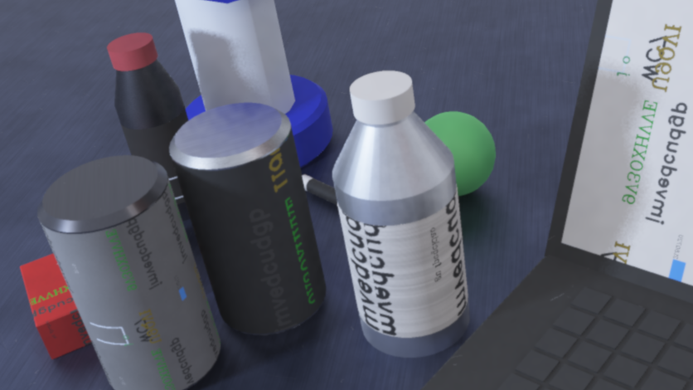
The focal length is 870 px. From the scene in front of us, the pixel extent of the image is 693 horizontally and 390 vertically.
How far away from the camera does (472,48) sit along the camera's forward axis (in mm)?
782

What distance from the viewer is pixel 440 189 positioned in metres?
0.424

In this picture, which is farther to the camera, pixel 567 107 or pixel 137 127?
pixel 567 107

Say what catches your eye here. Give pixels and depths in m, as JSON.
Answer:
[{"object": "bottle", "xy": [401, 222], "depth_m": 0.424}, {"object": "can", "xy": [250, 216], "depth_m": 0.456}]

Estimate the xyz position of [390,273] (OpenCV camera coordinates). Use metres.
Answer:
(0.022, 0.040, 0.442)

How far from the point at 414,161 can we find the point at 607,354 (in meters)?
0.139

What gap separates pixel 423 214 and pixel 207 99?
0.907ft

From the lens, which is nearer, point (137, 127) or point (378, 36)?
point (137, 127)

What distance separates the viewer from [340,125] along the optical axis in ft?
2.303

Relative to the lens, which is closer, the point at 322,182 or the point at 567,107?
the point at 322,182

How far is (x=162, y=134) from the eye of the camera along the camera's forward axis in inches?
22.98

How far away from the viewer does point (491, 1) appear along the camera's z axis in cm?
86.4

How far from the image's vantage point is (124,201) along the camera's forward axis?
0.420 meters

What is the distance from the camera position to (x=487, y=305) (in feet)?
1.637

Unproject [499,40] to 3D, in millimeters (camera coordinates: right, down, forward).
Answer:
(138, -140, 788)

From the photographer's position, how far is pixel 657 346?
43.6 cm

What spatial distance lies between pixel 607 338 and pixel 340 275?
0.558ft

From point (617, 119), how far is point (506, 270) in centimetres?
11.1
